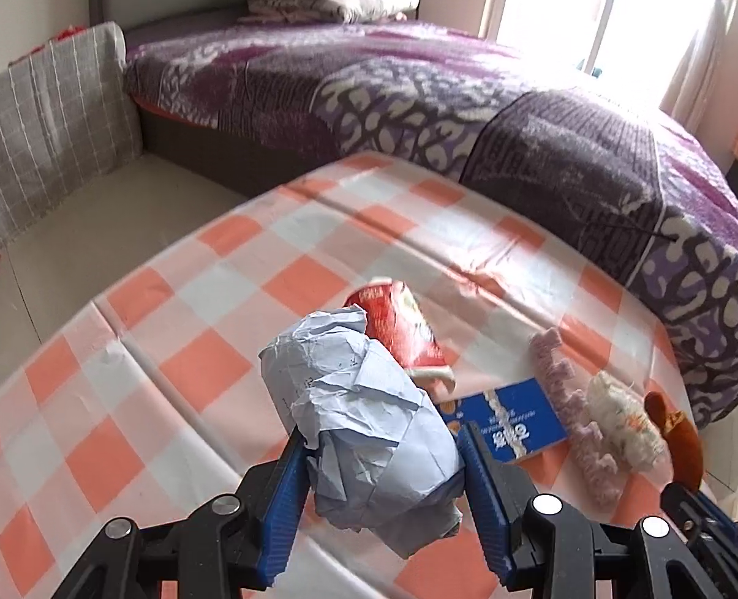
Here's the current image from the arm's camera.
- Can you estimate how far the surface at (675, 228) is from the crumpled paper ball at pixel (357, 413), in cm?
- 48.1 cm
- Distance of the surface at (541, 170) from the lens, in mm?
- 426 mm
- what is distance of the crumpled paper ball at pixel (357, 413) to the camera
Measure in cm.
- 10.2 cm
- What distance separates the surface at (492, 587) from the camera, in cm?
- 17.0 cm
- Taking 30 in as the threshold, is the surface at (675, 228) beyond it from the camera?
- No
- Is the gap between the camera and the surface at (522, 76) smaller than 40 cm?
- No
